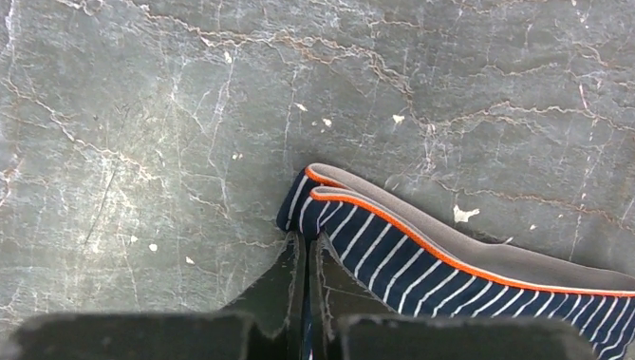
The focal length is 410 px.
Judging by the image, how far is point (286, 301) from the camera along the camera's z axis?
0.083 metres

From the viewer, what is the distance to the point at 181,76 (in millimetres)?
139

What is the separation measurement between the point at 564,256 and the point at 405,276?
0.070m

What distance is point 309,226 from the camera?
147 mm

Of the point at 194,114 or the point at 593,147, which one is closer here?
the point at 194,114

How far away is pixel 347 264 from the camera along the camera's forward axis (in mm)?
154

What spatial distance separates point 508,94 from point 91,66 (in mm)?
148

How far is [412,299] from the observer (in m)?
0.160

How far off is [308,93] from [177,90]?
45 mm

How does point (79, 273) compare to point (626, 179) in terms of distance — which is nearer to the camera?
point (79, 273)

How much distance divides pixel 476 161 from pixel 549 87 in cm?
3.9

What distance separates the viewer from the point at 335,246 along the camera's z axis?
151 millimetres

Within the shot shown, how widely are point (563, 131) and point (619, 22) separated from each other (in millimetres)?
45

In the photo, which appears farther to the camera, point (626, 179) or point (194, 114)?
point (626, 179)

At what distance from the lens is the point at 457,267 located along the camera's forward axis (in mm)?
157

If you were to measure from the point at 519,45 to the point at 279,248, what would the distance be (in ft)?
0.383

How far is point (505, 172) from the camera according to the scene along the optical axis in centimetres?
16.1

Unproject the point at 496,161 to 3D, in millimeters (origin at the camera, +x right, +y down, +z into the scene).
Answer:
(69, -7, 159)

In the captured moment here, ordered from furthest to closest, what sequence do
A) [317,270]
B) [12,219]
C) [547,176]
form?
[547,176] → [12,219] → [317,270]

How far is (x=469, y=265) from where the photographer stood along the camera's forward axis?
0.161m

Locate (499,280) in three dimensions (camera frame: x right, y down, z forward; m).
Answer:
(0.072, 0.040, 0.161)

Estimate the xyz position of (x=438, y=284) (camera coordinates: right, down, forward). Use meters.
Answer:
(0.047, 0.041, 0.159)

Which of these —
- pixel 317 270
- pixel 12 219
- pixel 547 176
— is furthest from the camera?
pixel 547 176
